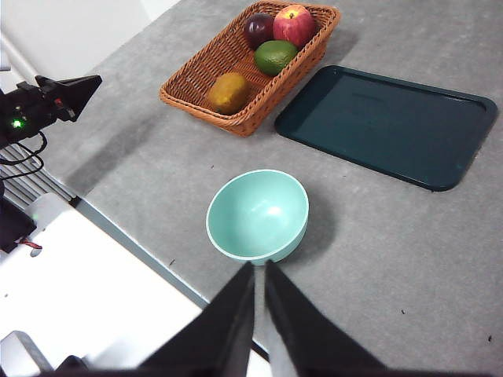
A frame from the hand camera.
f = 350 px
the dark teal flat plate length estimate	26.9 centimetres
